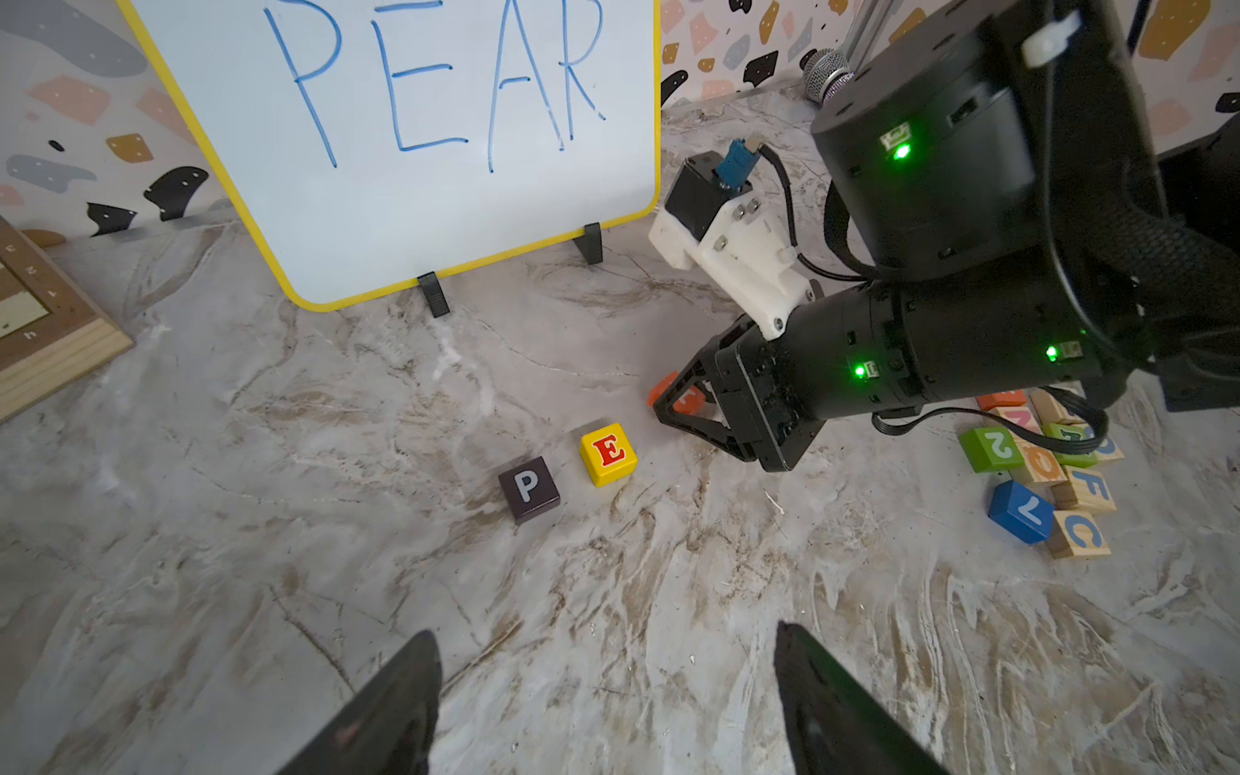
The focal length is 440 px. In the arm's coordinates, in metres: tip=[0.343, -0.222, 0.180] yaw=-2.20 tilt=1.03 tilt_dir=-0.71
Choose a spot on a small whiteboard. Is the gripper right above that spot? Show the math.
Small whiteboard: at (415, 138)
Spot straight below the gripper: (572, 675)
Error right in the image ≈ -0.119 m
Error up in the image ≈ 0.279 m
Image right, in the arm's axes = (cos(yaw), sin(yaw)) = (cos(-2.20), sin(-2.20)) = (-0.589, -0.808)
Image up, in the arm's axes = (-sin(yaw), cos(yaw)) = (0.808, -0.589)
Move = error right × image right + error up × image up = -0.119 × (-0.589, -0.808) + 0.279 × (0.808, -0.589) = (0.296, -0.068) m
Goal = tip + move = (0.343, -0.222) + (0.296, -0.068) = (0.639, -0.290) m
Length of the move = √(0.296² + (-0.068)²) = 0.304 m
Lined up (within 0.02 m)? 0.304 ≥ 0.02, so no
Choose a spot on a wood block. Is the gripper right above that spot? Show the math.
Wood block: at (1082, 493)
Spot straight below the gripper: (572, 675)
Error right in the image ≈ 0.369 m
Error up in the image ≈ 0.105 m
Image right, in the arm's axes = (cos(yaw), sin(yaw)) = (cos(-2.20), sin(-2.20)) = (-0.589, -0.808)
Image up, in the arm's axes = (-sin(yaw), cos(yaw)) = (0.808, -0.589)
Move = error right × image right + error up × image up = 0.369 × (-0.589, -0.808) + 0.105 × (0.808, -0.589) = (-0.133, -0.360) m
Goal = tip + move = (0.343, -0.222) + (-0.133, -0.360) = (0.210, -0.582) m
Length of the move = √((-0.133)² + (-0.360)²) = 0.384 m
Lined up (within 0.02 m)? 0.384 ≥ 0.02, so no
